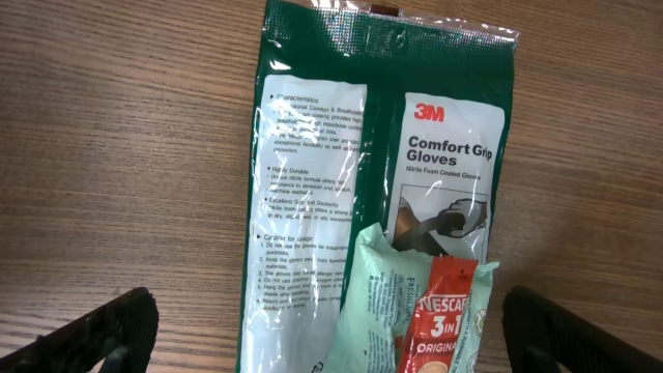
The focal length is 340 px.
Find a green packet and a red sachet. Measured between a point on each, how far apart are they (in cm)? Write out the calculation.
Green packet: at (385, 79), depth ≈ 17.1 cm
Red sachet: at (433, 331), depth ≈ 13.1 cm
Offset across the image ≈ 11.2 cm
Depth offset = 17.1 - 13.1 = 4.0 cm
Straight-line distance = sqrt(offset across the image^2 + depth offset^2) = sqrt(11.2^2 + 4.0^2) = 11.9 cm
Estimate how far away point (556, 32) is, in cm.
19.2
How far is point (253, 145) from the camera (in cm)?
16.7
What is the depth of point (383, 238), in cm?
15.3
